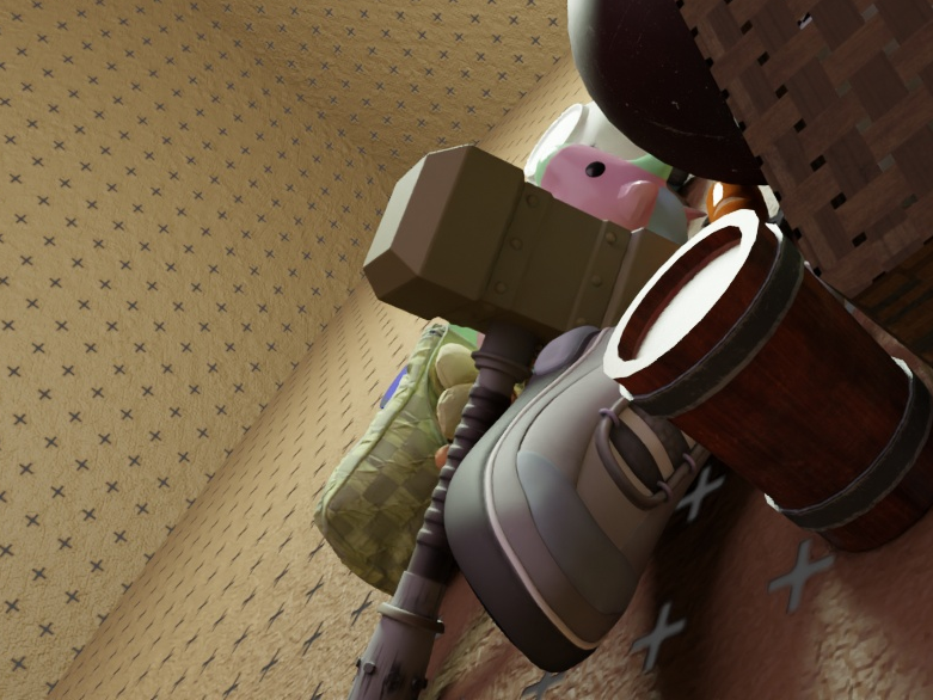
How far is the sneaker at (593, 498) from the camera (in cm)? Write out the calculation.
Edge pixels: (674, 425), (512, 646)
Actual span across the line of sight ~ 12.0 cm
Apparent span = sqrt((674 - 512)**2 + (646 - 425)**2) = 274 px
Focal length ~ 1100 px
Distance from the camera = focal length * actual span / apparent span = 1100 * 12.0 / 274 = 48.2 cm
